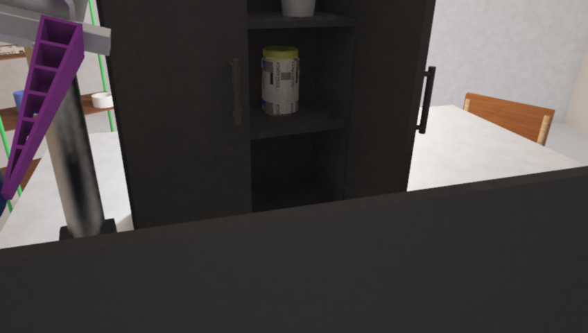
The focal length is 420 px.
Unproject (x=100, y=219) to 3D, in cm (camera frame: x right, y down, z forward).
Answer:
(-27.0, 7.4, 58.9)

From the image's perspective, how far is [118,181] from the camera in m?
1.01

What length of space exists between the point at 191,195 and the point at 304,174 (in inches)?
13.71

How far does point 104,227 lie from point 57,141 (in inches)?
5.62

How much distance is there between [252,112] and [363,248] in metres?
0.50

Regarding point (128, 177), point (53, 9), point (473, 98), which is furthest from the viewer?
point (473, 98)

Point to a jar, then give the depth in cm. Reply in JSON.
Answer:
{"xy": [280, 80], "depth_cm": 80.5}

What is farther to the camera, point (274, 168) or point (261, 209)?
point (274, 168)

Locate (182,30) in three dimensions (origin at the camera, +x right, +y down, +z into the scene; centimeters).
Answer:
(-16.4, -20.0, 62.1)

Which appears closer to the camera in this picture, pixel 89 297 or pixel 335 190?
pixel 89 297

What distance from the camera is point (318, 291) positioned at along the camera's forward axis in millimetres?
442

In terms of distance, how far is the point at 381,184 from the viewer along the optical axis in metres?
0.72

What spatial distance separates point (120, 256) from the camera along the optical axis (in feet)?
1.17

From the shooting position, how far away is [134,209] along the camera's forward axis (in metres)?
0.72

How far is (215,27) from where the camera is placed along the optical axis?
2.091 ft

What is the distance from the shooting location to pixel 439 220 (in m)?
0.45

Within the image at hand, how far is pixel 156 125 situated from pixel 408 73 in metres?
0.39

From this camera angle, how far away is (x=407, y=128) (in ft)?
2.03
